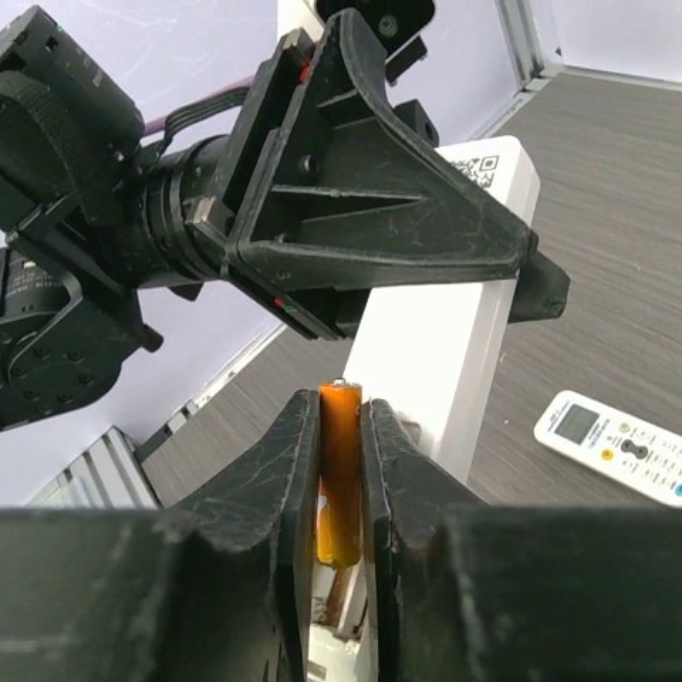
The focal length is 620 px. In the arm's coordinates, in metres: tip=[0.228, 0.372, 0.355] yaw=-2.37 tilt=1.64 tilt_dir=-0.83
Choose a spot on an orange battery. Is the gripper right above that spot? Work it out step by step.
Orange battery: at (340, 483)
Where the gripper would land: below the image
Error right in the image ≈ 0.002 m
Error up in the image ≈ -0.021 m (measured parallel to the ground, though from here the point appears above the landing spot)
Image right, in the arm's axes = (cos(yaw), sin(yaw)) = (cos(-2.37), sin(-2.37)) = (-0.717, -0.697)
Image up, in the arm's axes = (-sin(yaw), cos(yaw)) = (0.697, -0.717)
Move = error right * image right + error up * image up = 0.002 * (-0.717, -0.697) + (-0.021) * (0.697, -0.717) = (-0.016, 0.014) m
Target = tip + move = (0.228, 0.372) + (-0.016, 0.014) = (0.212, 0.386) m
Length of the move = sqrt((-0.016)^2 + 0.014^2) = 0.021 m
Lined up (within 0.02 m)? 0.021 >= 0.02, so no
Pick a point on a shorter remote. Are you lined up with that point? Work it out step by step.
Shorter remote: at (634, 449)
Where the gripper would land: below the image
Error right in the image ≈ 0.075 m
Error up in the image ≈ 0.153 m
Image right, in the arm's axes = (cos(yaw), sin(yaw)) = (cos(-2.37), sin(-2.37)) = (-0.717, -0.697)
Image up, in the arm's axes = (-sin(yaw), cos(yaw)) = (0.697, -0.717)
Move = error right * image right + error up * image up = 0.075 * (-0.717, -0.697) + 0.153 * (0.697, -0.717) = (0.053, -0.162) m
Target = tip + move = (0.228, 0.372) + (0.053, -0.162) = (0.281, 0.210) m
Length of the move = sqrt(0.053^2 + (-0.162)^2) = 0.170 m
Lined up (within 0.02 m)? 0.170 >= 0.02, so no
